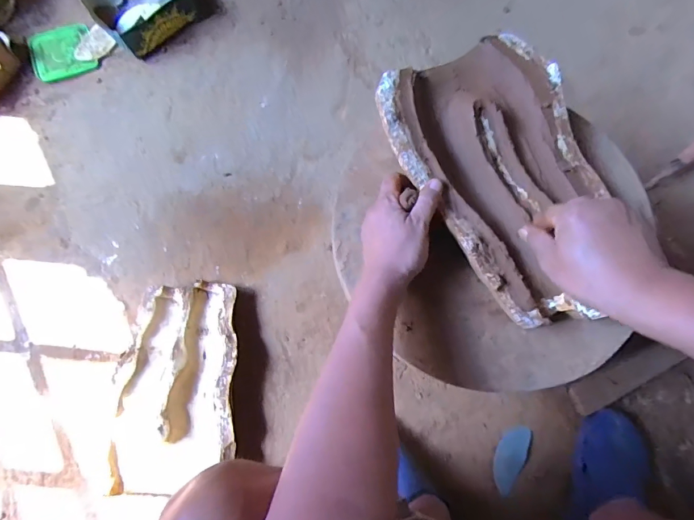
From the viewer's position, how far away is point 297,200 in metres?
0.792

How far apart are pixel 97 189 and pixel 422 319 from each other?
0.712 metres

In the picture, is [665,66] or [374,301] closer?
[374,301]

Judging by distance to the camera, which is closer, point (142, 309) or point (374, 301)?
point (374, 301)

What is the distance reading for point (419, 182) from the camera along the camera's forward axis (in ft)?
1.434

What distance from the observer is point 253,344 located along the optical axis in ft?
2.338

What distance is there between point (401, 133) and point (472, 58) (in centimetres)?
15.9

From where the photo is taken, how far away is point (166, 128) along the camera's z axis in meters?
0.842

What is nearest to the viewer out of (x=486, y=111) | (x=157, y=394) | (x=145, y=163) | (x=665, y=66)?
(x=486, y=111)

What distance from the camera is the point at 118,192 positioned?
79.0 centimetres

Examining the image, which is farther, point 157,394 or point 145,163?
point 145,163

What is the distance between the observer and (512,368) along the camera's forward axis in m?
0.456

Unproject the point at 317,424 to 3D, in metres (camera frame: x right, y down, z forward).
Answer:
(-0.023, 0.129, 0.305)

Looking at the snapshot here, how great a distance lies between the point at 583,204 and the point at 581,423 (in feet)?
1.682

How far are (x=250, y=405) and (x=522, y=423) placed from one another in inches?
18.97

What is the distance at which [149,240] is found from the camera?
0.771 meters

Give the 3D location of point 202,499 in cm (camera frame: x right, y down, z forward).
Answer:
(-10.8, 18.0, 29.4)

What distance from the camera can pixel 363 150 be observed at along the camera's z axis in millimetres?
528

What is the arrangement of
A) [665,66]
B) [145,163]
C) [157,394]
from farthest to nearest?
[665,66], [145,163], [157,394]

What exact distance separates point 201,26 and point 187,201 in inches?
16.72

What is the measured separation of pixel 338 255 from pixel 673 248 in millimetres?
808

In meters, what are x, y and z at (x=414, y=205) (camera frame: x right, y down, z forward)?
(0.071, -0.057, 0.414)

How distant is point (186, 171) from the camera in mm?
803
